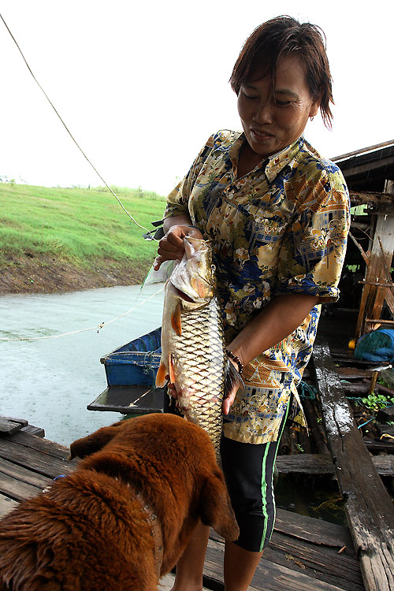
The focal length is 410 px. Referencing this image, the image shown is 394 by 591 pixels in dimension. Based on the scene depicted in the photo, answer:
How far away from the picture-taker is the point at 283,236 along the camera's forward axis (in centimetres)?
181

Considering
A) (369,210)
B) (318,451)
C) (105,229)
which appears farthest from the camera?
(105,229)

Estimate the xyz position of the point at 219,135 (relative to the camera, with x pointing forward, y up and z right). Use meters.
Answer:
(2.20, 0.87, 0.12)

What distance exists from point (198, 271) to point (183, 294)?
0.12m

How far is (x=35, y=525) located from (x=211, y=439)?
77cm

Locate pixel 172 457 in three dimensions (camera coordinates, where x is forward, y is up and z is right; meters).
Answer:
(1.52, -0.60, -0.09)

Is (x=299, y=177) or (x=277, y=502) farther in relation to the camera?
(x=277, y=502)

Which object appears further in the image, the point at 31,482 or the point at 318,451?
the point at 318,451

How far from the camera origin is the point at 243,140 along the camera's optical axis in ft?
6.61

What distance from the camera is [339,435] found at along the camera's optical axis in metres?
5.57

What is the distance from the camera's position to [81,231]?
22984 mm

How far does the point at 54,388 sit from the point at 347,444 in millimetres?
6587

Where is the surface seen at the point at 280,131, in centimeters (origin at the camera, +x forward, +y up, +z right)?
(179, 72, 37)

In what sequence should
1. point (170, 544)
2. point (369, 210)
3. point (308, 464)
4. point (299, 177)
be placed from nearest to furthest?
1. point (170, 544)
2. point (299, 177)
3. point (308, 464)
4. point (369, 210)

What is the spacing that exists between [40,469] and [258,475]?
247 centimetres

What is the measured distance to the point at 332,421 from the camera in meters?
6.07

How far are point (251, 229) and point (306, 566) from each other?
2.45 meters

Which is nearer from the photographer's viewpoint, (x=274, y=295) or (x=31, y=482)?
(x=274, y=295)

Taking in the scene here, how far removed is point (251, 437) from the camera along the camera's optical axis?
1.90 metres

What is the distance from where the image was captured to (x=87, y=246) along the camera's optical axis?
2120 cm

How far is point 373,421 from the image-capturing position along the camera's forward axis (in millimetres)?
7418

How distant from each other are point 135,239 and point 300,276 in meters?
23.9

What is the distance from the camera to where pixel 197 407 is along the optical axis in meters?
1.72
